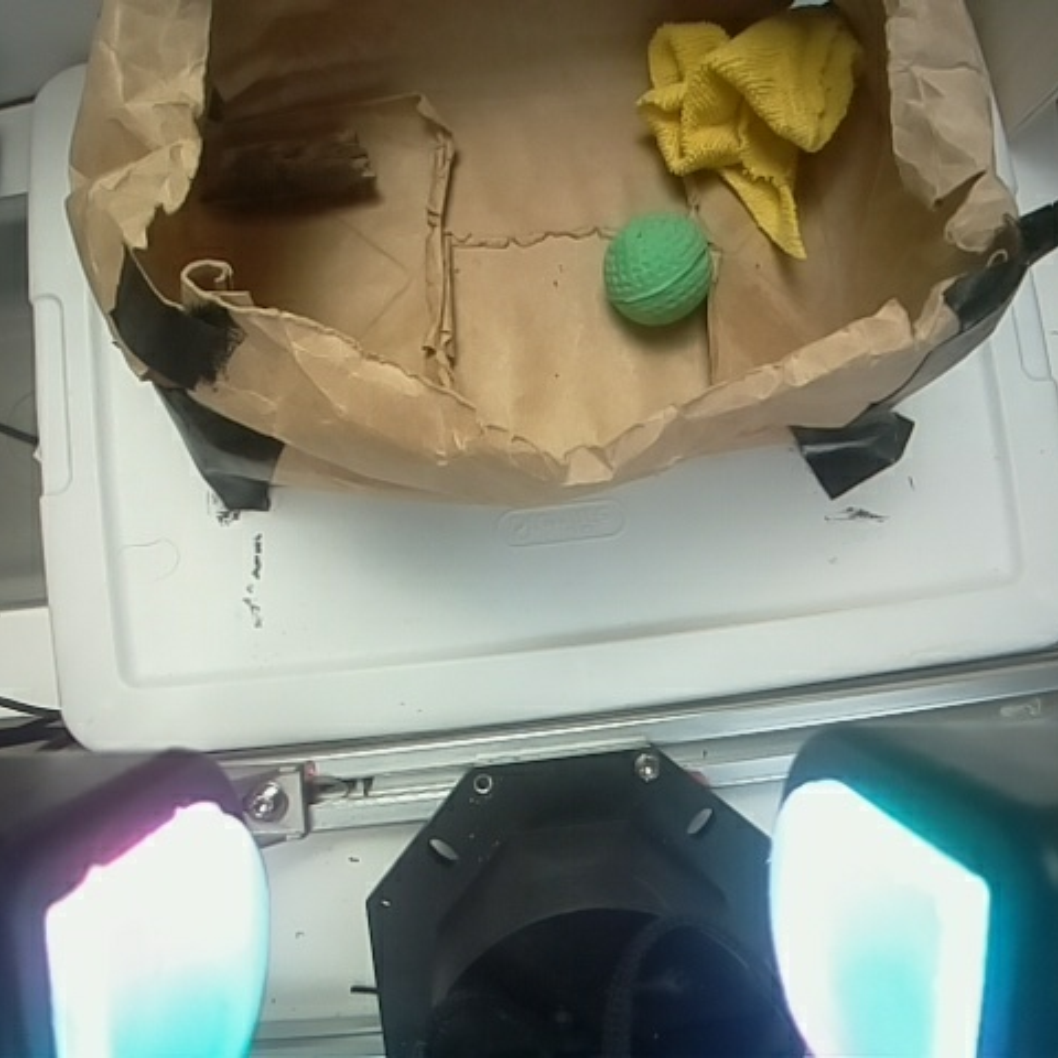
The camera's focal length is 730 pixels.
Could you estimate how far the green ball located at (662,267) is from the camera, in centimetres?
25.4 centimetres

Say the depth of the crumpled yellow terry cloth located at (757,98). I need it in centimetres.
25.1 centimetres

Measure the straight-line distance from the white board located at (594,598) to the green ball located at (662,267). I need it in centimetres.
12.4 centimetres

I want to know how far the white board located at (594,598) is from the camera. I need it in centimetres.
28.4 centimetres

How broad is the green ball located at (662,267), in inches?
1.5 inches

